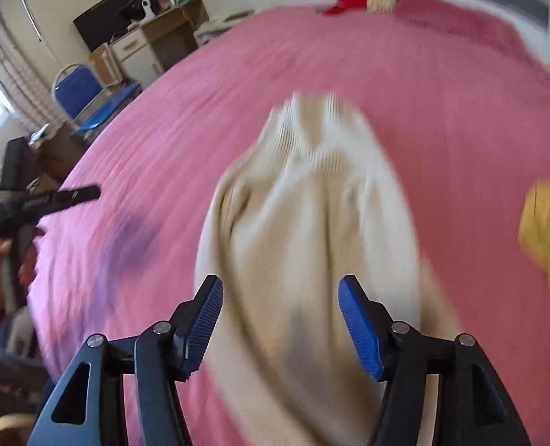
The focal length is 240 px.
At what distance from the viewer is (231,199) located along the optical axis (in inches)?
12.25

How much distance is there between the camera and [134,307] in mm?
284

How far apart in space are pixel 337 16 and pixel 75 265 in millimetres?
1283

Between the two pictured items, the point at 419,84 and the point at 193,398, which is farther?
the point at 419,84

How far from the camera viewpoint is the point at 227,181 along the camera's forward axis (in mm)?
334

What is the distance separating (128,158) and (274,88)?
380 mm

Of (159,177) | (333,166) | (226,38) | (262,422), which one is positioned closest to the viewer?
(262,422)

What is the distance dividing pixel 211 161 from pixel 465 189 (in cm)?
39.5

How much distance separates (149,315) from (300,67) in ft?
1.96

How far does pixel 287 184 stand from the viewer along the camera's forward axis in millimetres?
299

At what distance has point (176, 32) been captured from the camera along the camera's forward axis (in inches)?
61.51

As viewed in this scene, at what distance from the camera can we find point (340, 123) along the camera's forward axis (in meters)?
0.33

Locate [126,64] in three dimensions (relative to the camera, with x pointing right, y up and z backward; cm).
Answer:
(-109.0, 114.3, -122.1)

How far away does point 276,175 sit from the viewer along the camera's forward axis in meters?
0.32

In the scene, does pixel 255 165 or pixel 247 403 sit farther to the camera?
pixel 255 165

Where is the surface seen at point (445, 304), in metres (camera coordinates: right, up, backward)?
(0.176, -0.087, -0.196)

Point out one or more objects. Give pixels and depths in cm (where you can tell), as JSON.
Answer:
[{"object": "blue chair", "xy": [82, 93]}, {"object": "desk", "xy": [153, 42], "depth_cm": 137.3}]

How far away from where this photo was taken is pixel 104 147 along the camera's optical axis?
0.58m
